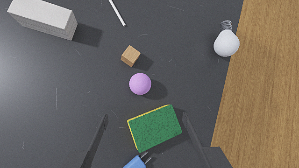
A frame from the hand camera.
Along the gripper's forward direction, how far do the fingertips have left to the ball?
Options: 53 mm | 27 mm | 14 mm | 104 mm
104 mm
Along the gripper's forward direction, how far do the fingertips have left to the box at (44, 17)?
Options: 85 mm | 131 mm
131 mm
Along the gripper's forward direction, how far do the fingertips have left to the sponge at (154, 127)?
Options: 25 mm | 131 mm | 43 mm | 75 mm
75 mm
Along the gripper's forward direction, how far do the fingertips have left to the bulb?
Options: 387 mm | 189 mm
189 mm
Along the gripper's forward direction, how far do the fingertips have left to the charger?
Options: 109 mm | 52 mm | 75 mm
52 mm
Along the gripper's forward direction, how far do the fingertips have left to the cube at (130, 56)?
Options: 144 mm | 70 mm | 297 mm
144 mm
Looking at the gripper, is the bulb off to its left or its right?
Options: left | right
right
From the wrist cam's point of view, where is the box at (44, 17) relative to the gripper's aim, horizontally and vertically?
Options: 166 mm right and 110 mm up | 166 mm left and 110 mm up | 166 mm left and 110 mm down | 166 mm right and 110 mm down
166 mm left and 110 mm up
